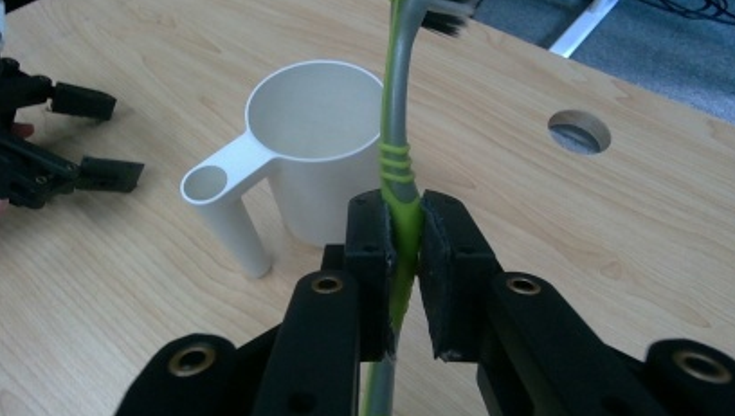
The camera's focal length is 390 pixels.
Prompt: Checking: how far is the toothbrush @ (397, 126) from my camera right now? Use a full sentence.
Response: In camera coordinates, the toothbrush @ (397, 126) has a depth of 88 millimetres.

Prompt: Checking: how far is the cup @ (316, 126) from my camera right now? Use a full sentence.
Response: In camera coordinates, the cup @ (316, 126) has a depth of 250 millimetres.

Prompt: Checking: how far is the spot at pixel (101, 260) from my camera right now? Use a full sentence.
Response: In camera coordinates, the spot at pixel (101, 260) has a depth of 261 millimetres.

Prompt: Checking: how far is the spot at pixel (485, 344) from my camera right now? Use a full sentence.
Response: In camera coordinates, the spot at pixel (485, 344) has a depth of 77 millimetres.

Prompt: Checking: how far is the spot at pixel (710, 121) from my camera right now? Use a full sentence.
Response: In camera coordinates, the spot at pixel (710, 121) has a depth of 322 millimetres.

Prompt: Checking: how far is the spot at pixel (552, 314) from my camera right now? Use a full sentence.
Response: In camera coordinates, the spot at pixel (552, 314) has a depth of 63 millimetres.

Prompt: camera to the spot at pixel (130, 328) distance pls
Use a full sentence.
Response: The distance between the lens and the spot at pixel (130, 328) is 236 millimetres.

